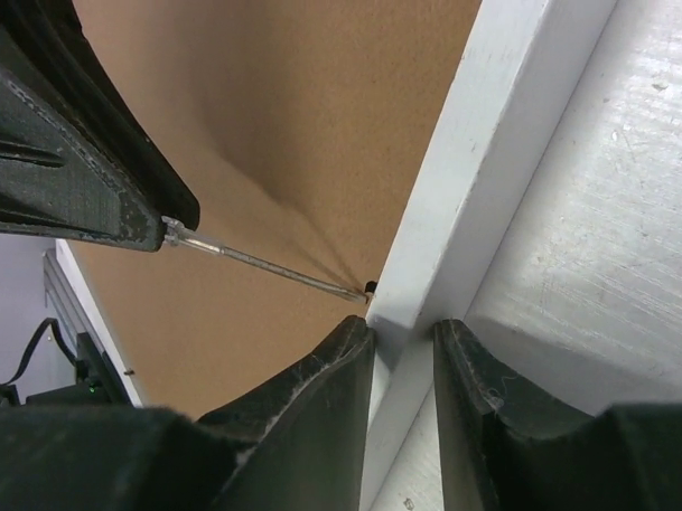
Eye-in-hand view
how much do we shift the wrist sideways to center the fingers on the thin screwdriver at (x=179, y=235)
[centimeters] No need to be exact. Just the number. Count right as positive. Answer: -8
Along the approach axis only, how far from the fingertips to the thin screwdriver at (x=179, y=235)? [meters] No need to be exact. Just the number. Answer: 0.03
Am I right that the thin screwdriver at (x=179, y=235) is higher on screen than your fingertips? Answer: yes
